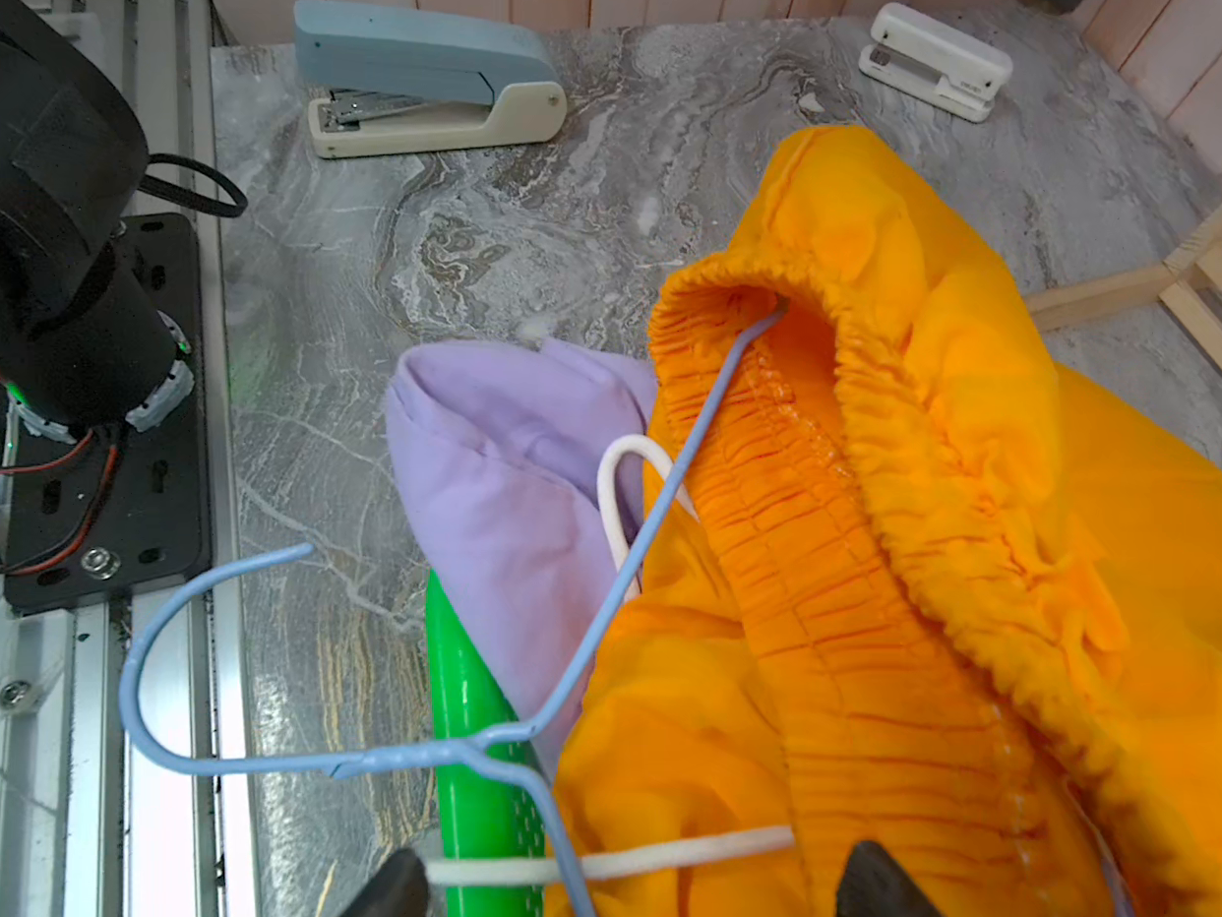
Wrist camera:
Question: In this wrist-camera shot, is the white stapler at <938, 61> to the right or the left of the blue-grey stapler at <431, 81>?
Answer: Right.

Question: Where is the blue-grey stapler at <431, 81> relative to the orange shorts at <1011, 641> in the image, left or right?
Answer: Left.

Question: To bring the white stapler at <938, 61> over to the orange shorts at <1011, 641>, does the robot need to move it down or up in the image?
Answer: Down.

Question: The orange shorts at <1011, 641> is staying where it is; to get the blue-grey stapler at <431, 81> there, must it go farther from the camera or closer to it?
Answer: Closer.

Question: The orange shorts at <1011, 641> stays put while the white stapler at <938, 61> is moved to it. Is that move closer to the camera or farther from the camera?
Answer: Closer.

